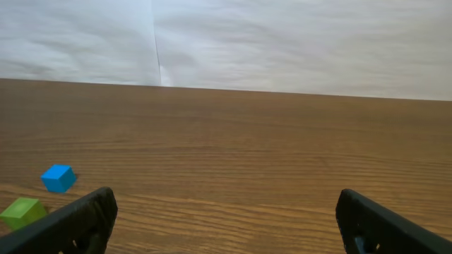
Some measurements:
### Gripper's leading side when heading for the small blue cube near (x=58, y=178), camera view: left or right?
left

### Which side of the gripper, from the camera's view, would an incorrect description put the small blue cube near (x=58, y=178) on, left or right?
right

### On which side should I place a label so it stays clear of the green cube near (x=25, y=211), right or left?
right

